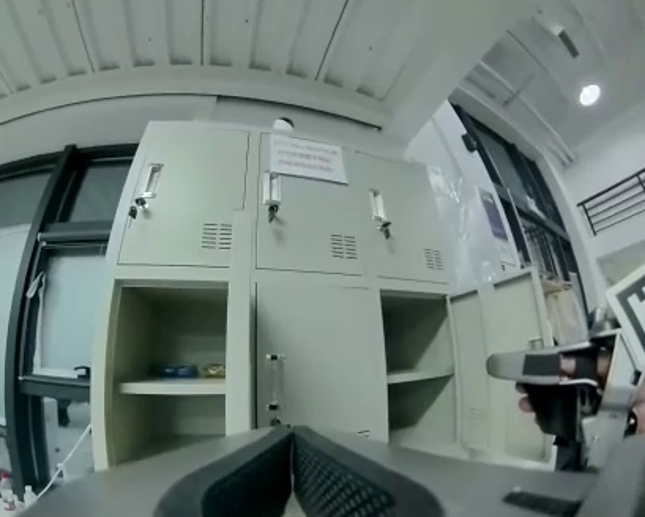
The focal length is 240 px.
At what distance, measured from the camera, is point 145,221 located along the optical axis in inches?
17.35

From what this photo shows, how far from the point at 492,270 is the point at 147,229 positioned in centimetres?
115.1

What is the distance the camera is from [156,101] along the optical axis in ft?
3.84

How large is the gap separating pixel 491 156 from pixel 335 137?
3.05m

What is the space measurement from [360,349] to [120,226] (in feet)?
1.94

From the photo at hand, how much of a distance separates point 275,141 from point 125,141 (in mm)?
1427

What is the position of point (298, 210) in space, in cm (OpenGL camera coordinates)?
(-5.6, 11.7, -58.3)

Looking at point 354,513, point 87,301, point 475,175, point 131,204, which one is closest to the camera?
point 354,513

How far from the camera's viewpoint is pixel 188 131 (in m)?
0.58

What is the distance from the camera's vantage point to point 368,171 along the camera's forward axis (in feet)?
2.42

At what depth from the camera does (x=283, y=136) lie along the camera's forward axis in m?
0.68

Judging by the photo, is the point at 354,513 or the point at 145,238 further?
the point at 145,238

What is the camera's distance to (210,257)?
0.46m

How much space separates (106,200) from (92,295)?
0.68 meters

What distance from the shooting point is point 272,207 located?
529 mm

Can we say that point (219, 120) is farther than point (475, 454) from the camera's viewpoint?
Yes

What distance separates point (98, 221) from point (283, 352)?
1.35 m

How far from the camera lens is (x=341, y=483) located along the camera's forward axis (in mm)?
58

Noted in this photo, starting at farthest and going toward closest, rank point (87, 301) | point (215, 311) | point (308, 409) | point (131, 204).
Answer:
1. point (87, 301)
2. point (215, 311)
3. point (131, 204)
4. point (308, 409)

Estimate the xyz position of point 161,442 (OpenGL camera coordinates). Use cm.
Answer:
(-47.1, -53.1, -47.4)

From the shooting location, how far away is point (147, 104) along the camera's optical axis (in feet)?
3.76

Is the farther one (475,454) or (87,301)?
(87,301)

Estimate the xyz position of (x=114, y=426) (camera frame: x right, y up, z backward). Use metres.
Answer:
(-0.398, -0.308, -0.280)
